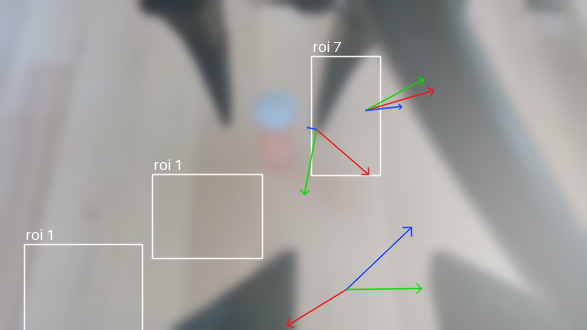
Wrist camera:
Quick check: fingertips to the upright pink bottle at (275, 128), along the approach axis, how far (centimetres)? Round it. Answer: 14 centimetres
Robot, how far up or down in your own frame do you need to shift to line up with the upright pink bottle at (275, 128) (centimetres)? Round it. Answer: up by 2 centimetres
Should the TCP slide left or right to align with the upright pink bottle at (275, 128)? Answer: left
